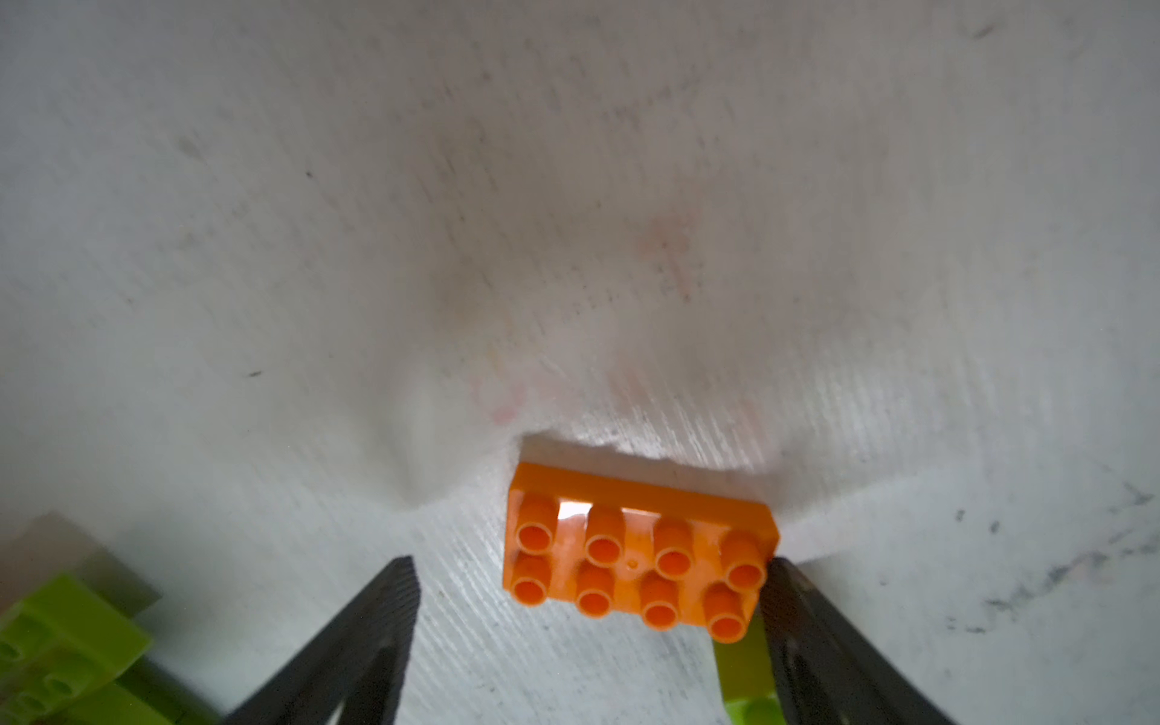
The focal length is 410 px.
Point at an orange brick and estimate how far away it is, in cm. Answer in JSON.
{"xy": [666, 554], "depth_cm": 9.8}
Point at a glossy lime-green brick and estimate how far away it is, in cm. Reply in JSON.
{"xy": [743, 658], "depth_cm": 10.9}
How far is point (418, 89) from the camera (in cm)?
8.3
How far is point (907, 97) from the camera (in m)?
0.077
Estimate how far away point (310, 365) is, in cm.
10.4
